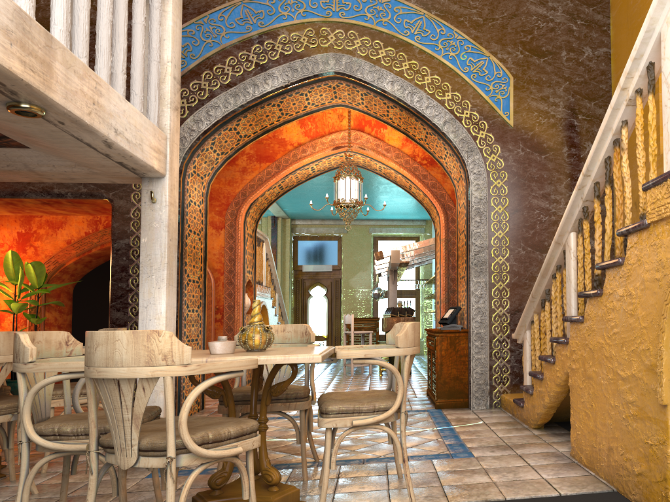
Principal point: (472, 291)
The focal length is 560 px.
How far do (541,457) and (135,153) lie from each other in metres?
4.04

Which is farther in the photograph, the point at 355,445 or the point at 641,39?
the point at 355,445

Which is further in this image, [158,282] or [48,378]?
[158,282]

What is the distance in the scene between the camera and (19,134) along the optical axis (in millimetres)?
3784

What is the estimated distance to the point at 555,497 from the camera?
3.69 metres

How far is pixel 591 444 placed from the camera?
4.23m

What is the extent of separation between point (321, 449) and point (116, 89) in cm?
338

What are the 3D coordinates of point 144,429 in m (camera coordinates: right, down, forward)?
(-1.63, 0.70, 2.81)

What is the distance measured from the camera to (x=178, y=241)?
6809 millimetres

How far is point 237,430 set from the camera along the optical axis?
111 inches

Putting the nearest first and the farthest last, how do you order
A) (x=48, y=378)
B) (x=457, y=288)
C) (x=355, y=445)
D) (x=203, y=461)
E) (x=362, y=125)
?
(x=203, y=461)
(x=48, y=378)
(x=355, y=445)
(x=457, y=288)
(x=362, y=125)

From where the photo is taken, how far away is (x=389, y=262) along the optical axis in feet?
42.0

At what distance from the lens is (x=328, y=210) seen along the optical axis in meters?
16.4

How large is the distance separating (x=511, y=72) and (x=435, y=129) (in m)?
1.32

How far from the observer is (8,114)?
3.32 m

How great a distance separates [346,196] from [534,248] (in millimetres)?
3533

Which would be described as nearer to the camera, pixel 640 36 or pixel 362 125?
pixel 640 36

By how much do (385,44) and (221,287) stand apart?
5.21 meters

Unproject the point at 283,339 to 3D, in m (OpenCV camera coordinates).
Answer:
(-1.59, 0.42, 4.80)

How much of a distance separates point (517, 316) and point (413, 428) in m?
2.19

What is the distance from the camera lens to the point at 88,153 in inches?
162

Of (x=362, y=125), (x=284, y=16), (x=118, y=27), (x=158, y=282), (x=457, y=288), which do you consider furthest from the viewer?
(x=362, y=125)

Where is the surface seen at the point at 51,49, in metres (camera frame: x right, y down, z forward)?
(-2.37, -1.36, 3.12)
